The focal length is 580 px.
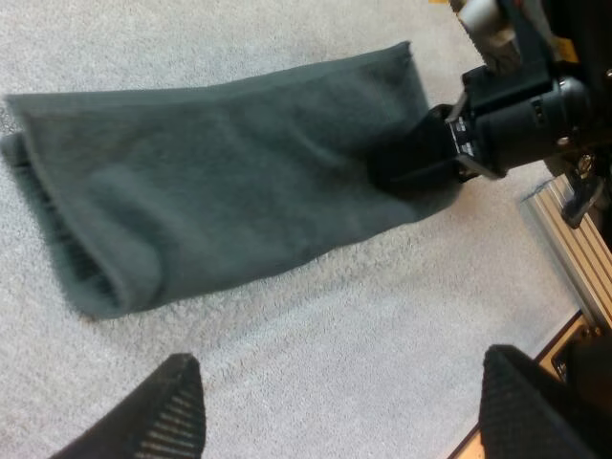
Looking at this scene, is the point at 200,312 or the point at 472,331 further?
the point at 472,331

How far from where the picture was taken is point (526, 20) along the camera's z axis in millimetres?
325

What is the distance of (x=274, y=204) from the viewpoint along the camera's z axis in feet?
1.335

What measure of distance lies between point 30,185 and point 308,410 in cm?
21.1

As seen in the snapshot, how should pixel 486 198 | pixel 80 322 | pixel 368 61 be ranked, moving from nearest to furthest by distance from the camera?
pixel 80 322
pixel 368 61
pixel 486 198

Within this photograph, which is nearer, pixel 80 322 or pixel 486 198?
pixel 80 322

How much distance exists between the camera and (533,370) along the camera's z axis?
0.091 m

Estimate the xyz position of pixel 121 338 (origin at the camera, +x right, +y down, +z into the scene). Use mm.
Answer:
(-108, 54, 322)

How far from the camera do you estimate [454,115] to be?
13.74 inches

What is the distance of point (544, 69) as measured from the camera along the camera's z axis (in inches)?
12.63

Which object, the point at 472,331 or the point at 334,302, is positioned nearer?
the point at 334,302

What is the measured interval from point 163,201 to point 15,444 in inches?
6.09

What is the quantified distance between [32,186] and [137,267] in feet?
0.234

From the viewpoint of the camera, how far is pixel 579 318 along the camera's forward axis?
1.874 feet

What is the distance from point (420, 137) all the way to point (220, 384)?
197 millimetres

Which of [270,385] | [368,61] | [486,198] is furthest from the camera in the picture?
[486,198]

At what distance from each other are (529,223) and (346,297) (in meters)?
0.260

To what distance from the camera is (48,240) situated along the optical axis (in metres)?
0.319

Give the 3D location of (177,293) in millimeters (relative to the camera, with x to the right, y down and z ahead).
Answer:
(-85, 32, 348)

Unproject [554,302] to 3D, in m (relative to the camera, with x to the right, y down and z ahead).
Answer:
(0.225, 0.060, 0.561)

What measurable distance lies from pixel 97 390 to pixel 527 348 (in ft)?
1.195

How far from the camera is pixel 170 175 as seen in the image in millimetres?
371

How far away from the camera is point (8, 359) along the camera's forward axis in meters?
0.288
